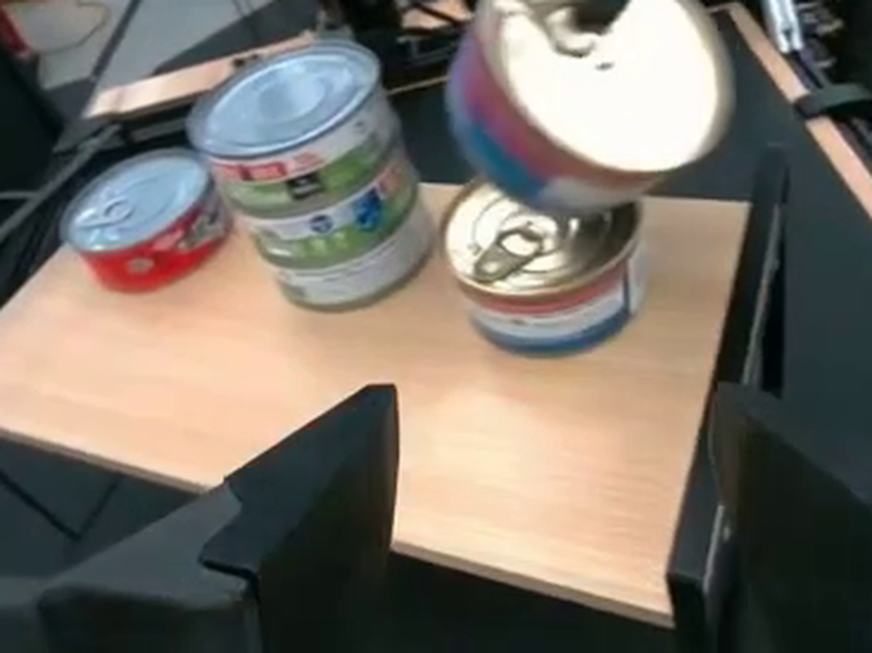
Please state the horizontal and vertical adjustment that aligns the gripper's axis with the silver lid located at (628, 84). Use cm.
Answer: Go 3.8 cm right and 3.5 cm up.
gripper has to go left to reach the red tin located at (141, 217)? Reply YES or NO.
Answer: YES
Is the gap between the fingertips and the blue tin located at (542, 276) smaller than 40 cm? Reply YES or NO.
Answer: YES
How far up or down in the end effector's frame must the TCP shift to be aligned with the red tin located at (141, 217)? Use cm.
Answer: You'd move 4.6 cm down.
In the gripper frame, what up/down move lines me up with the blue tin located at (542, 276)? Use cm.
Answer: Move 4.0 cm down.
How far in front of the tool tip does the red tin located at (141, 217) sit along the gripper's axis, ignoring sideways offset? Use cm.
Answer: 30.6 cm or so.
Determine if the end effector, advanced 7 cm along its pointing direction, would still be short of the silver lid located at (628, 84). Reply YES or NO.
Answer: YES
